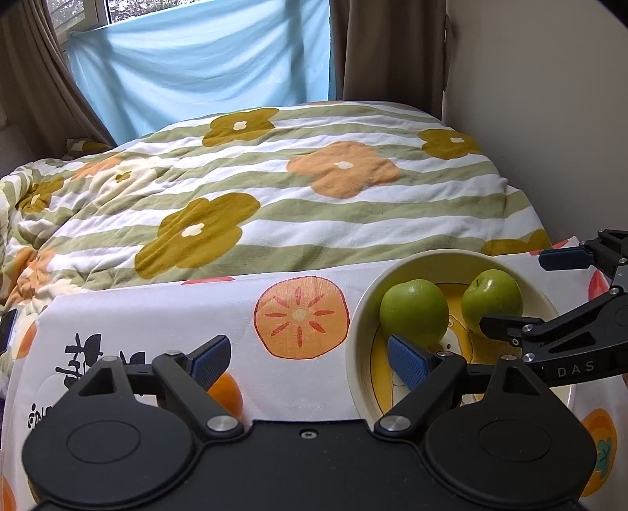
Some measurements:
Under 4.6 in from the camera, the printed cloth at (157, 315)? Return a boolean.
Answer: False
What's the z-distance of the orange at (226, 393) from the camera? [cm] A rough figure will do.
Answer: 17 cm, roughly.
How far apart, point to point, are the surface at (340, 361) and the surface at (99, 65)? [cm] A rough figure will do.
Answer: The distance is about 167 cm.
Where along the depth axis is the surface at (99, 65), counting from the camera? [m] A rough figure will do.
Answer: I'd estimate 0.89 m.
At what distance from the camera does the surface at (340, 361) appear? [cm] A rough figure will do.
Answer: It's roughly 22 cm from the lens.
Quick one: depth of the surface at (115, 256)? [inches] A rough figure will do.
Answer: About 23 in.
